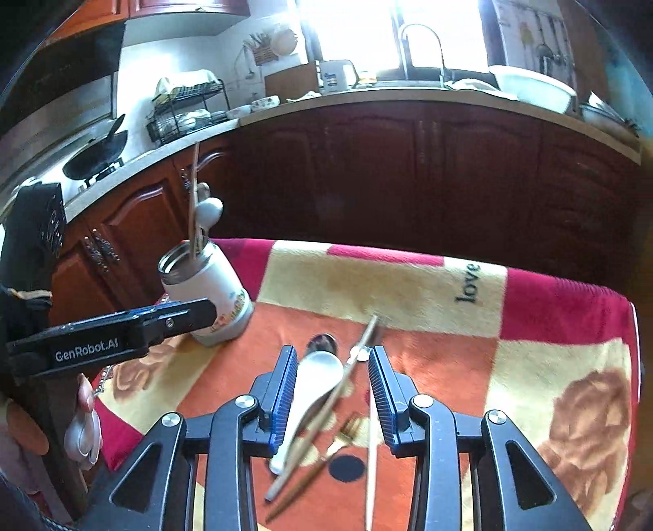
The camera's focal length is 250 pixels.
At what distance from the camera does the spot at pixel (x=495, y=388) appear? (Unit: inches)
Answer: 8.4 in.
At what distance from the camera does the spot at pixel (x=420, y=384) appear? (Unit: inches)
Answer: 9.5 in.
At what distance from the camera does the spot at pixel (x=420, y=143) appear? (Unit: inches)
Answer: 28.6 in.
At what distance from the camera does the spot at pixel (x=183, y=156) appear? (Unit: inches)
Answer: 29.5 in.
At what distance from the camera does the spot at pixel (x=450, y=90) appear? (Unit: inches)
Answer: 21.2 in.
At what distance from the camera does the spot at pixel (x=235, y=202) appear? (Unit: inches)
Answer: 42.3 in.
